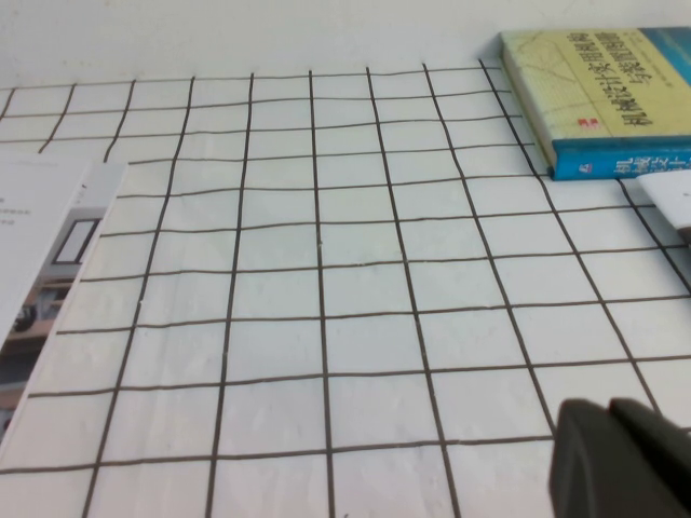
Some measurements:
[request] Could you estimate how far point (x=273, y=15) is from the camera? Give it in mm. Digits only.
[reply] 523
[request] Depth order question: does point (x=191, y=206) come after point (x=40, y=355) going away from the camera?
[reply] yes
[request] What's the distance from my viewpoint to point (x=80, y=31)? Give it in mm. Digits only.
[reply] 519
